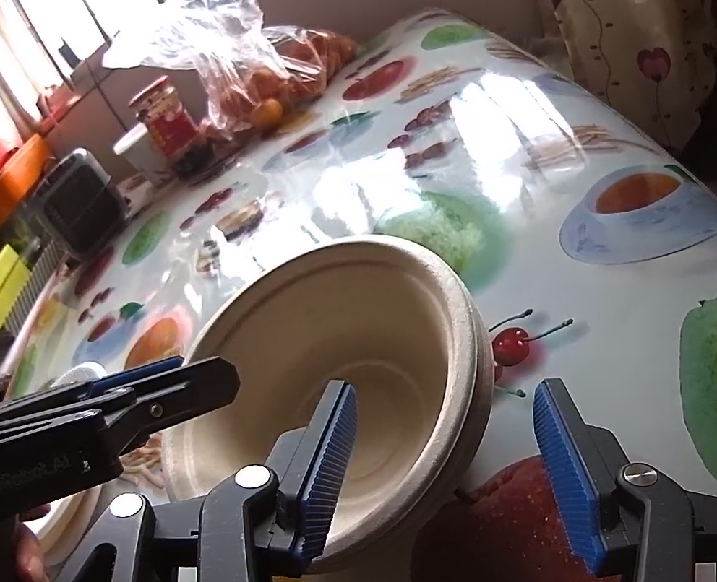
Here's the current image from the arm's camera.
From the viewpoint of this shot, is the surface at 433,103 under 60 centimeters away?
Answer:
Yes.
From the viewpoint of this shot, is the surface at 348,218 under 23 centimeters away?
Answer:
No.
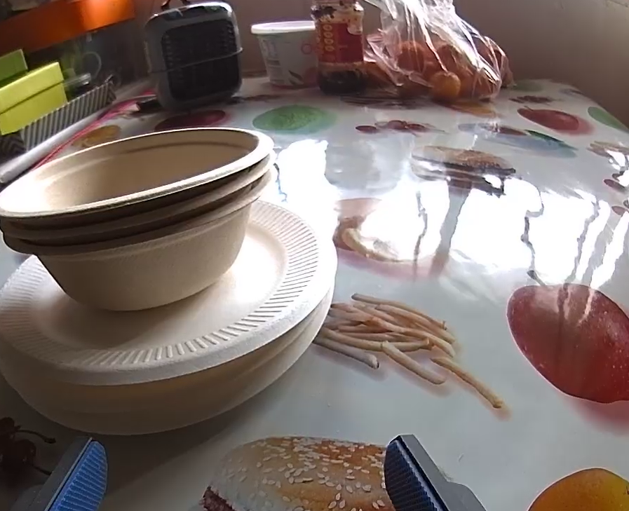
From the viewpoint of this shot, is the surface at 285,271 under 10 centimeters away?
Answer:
No.
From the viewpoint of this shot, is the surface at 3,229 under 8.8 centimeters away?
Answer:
No.
